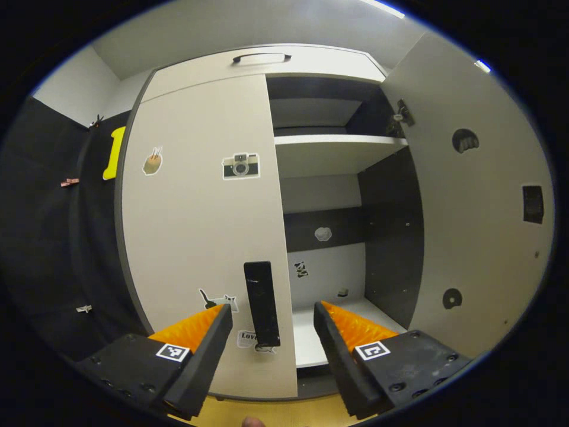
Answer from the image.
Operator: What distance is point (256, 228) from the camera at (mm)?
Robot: approximately 233 mm
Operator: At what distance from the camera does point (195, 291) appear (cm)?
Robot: approximately 22.3 cm
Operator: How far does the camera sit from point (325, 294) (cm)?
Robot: approximately 52.0 cm
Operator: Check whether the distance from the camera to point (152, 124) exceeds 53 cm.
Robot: no
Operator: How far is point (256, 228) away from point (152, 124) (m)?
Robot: approximately 0.268 m
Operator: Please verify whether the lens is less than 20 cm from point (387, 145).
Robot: no
